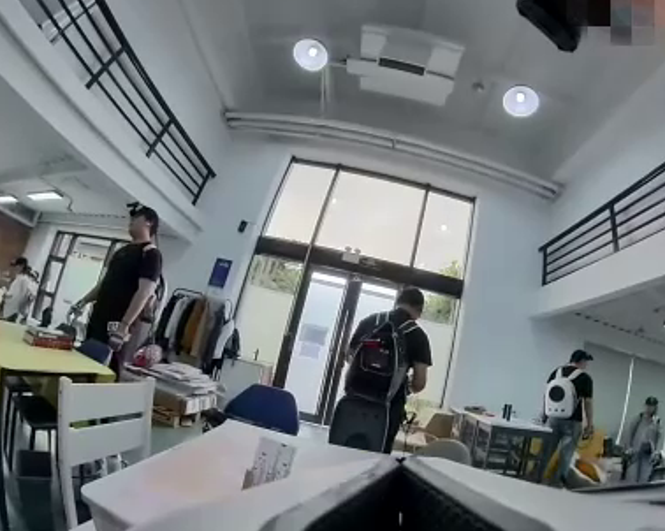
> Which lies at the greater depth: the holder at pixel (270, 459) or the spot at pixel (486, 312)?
spot at pixel (486, 312)
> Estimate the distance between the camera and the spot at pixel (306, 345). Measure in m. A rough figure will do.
4.1
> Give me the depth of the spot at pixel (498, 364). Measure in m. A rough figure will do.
3.3
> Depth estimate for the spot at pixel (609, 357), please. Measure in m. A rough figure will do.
3.0
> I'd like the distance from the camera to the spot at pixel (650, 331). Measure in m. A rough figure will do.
2.5
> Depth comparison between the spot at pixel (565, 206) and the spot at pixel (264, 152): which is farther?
spot at pixel (264, 152)
